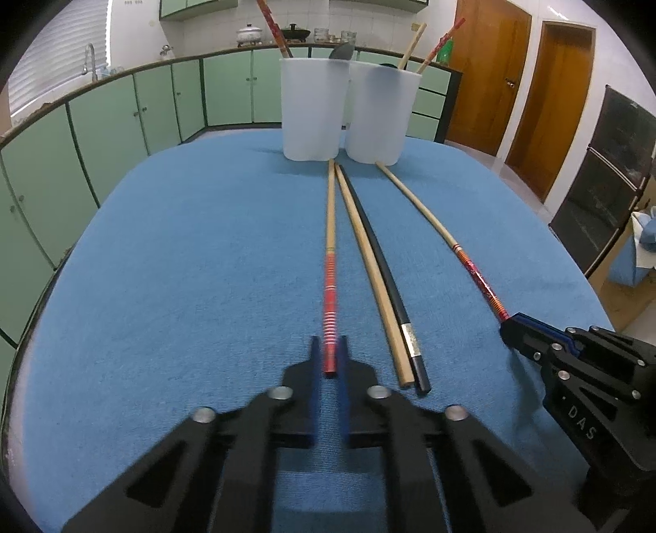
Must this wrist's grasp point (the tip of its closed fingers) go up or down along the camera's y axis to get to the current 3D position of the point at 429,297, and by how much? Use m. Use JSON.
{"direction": "up", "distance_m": 0.023}

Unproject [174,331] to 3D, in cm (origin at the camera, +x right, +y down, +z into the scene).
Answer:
(-8.8, 3.1, 12.3)

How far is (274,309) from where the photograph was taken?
5.50 inches

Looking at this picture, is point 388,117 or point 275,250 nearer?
point 275,250

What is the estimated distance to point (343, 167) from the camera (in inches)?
10.24

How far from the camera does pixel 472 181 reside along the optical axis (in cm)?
28.9

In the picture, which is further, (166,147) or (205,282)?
(166,147)

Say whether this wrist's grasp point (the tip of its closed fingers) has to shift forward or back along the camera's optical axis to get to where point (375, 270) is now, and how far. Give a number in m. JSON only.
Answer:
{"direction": "forward", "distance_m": 0.029}

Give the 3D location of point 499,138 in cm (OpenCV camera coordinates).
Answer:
(191.7, -155.3, 196.5)

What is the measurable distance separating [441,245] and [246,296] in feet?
0.502

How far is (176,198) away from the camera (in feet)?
0.678

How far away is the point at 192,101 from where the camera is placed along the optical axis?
4.702 ft

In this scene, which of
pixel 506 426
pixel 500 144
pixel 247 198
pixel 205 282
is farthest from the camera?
pixel 500 144

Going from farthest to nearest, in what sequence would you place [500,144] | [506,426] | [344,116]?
[500,144], [344,116], [506,426]

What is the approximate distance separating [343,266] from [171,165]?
0.899ft

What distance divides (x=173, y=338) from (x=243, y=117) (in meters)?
2.236

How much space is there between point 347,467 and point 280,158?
0.291 meters

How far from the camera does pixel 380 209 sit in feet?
0.696

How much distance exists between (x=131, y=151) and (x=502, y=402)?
1714 millimetres

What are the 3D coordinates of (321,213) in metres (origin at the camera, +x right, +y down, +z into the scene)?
(-0.004, -0.052, 0.200)

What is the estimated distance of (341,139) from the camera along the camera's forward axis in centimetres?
29.4

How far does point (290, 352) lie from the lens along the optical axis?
4.88 inches

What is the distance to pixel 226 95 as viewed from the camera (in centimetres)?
155.9

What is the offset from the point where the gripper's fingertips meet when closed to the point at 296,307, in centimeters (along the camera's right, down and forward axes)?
(-1.7, -1.8, 1.1)

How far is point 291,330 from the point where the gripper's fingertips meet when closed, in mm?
20

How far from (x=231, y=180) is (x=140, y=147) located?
1.480 metres
